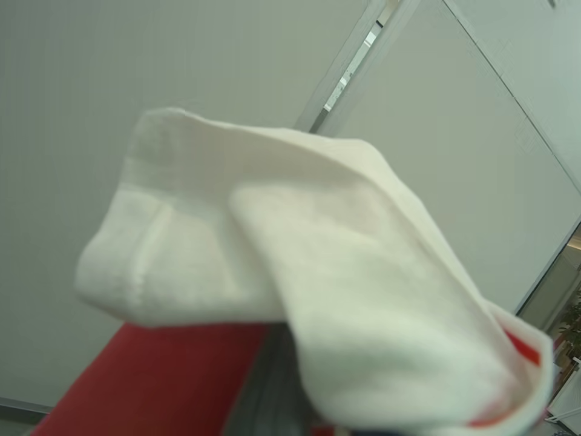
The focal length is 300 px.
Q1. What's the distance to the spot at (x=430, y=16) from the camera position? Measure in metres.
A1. I'd estimate 0.585 metres.

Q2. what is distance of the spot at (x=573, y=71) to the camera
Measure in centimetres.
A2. About 72.3 centimetres.

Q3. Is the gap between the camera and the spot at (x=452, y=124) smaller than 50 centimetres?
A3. nope

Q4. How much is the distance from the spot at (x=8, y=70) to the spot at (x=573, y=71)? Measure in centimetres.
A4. Somewhere around 125.5 centimetres.

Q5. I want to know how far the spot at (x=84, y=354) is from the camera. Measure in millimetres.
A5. 643 millimetres or so.

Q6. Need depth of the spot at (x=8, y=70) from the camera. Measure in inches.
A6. Looks like 18.2 inches.

